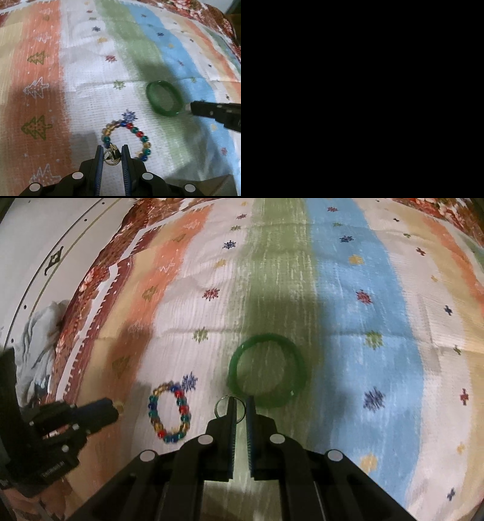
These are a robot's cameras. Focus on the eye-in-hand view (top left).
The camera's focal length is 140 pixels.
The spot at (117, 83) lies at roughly 23.1 cm from the camera.
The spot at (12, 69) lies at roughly 19.2 cm from the camera.
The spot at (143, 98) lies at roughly 23.1 cm from the camera.
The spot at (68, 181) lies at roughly 6.5 cm from the camera.
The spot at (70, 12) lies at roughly 33.0 cm from the camera.
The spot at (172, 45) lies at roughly 36.4 cm from the camera.
